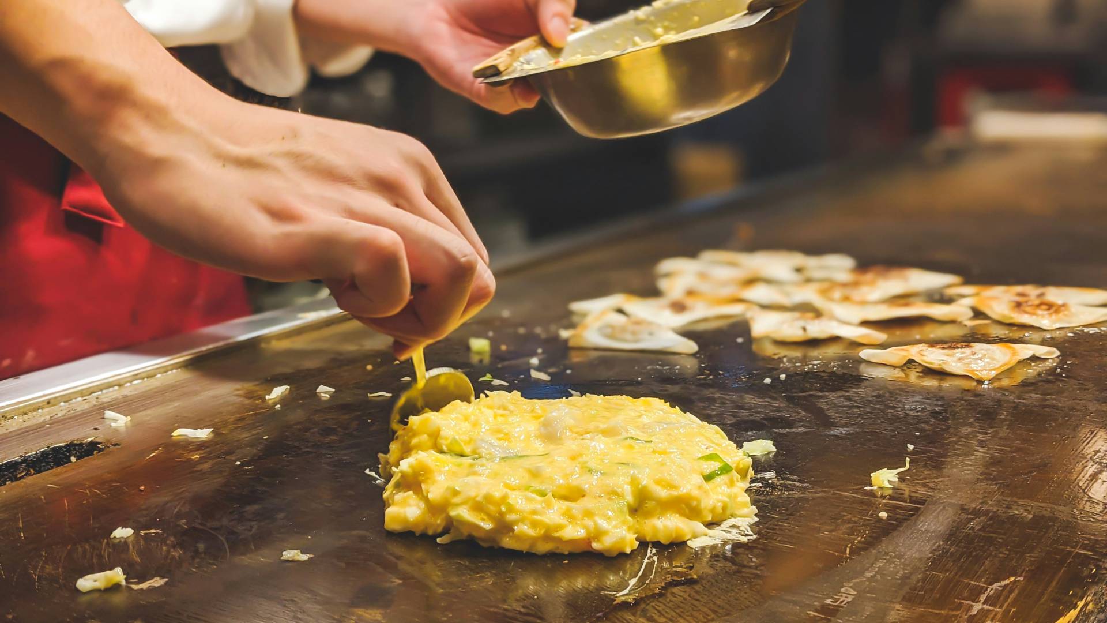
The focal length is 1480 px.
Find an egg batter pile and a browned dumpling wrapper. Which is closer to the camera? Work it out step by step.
Egg batter pile: pixel (564, 475), depth ≈ 54.4 cm
Browned dumpling wrapper: pixel (962, 356), depth ≈ 68.7 cm
Compare the depths: 54.4 < 68.7
Closer to the camera: egg batter pile
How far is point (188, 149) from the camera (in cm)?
50.6
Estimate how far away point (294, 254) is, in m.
0.504
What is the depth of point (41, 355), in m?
0.738
